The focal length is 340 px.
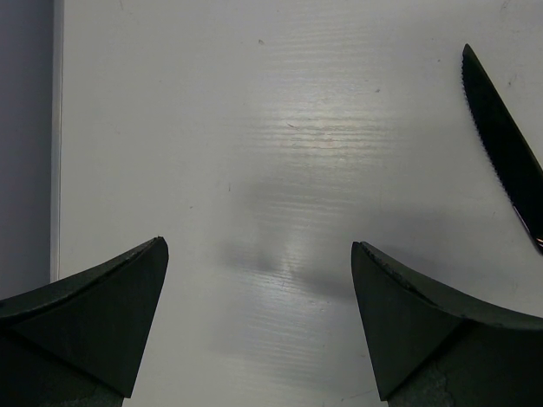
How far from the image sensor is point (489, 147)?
0.589ft

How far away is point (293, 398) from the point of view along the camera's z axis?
0.215 meters

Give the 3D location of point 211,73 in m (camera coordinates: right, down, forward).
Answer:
(-0.039, -0.084, 0.219)

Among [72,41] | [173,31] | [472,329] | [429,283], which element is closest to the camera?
[472,329]

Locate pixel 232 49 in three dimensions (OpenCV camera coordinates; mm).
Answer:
(-24, -97, 215)

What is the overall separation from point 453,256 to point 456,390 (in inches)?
5.42

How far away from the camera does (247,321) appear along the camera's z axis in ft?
0.724

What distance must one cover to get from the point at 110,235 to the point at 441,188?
221mm

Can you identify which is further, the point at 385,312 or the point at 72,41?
the point at 72,41

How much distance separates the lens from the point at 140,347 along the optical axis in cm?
12.2

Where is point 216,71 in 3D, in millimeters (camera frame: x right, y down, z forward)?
(-35, -85, 218)

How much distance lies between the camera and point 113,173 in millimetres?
241

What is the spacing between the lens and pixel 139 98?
9.18 inches

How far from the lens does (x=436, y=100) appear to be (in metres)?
0.187

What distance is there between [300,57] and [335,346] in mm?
178

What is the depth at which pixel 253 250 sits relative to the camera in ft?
0.714

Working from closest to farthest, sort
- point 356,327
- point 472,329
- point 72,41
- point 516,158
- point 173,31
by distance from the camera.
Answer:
point 472,329 < point 516,158 < point 356,327 < point 173,31 < point 72,41

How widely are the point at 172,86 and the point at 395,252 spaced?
17.7 cm

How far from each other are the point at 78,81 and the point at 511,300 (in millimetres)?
312

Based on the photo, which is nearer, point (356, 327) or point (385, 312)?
point (385, 312)

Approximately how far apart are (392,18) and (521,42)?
0.219 feet

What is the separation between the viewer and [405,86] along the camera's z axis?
0.624 feet

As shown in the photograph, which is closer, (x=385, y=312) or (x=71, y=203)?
(x=385, y=312)
